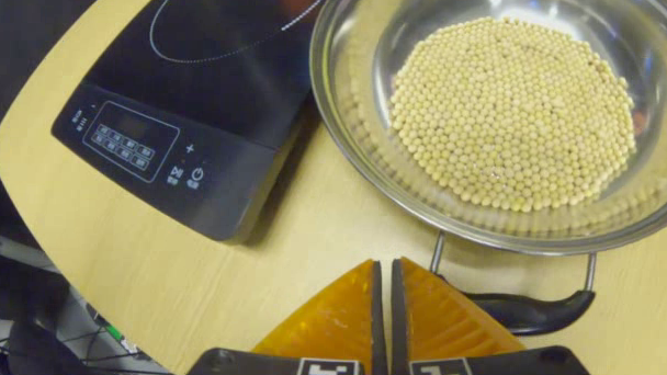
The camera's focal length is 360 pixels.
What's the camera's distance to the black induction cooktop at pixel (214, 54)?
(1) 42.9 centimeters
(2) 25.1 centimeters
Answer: (2) 25.1 centimeters
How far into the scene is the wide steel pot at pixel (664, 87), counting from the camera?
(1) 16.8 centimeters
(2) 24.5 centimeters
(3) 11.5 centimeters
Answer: (1) 16.8 centimeters
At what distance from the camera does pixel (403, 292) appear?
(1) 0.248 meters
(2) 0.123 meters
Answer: (2) 0.123 meters
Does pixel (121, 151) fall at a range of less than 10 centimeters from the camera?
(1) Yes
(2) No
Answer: (2) No
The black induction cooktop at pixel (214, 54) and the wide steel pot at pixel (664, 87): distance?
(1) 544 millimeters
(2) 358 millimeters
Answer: (2) 358 millimeters
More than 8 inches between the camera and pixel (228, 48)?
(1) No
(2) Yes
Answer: (2) Yes
